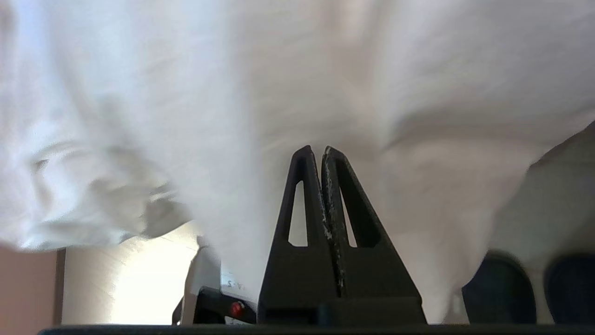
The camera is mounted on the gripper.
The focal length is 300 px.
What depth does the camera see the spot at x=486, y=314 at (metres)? roughly 0.578 m
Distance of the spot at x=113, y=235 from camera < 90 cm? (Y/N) Y
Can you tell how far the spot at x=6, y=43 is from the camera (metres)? roughly 0.367 m
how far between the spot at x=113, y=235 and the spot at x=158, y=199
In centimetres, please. roughly 7.2 cm
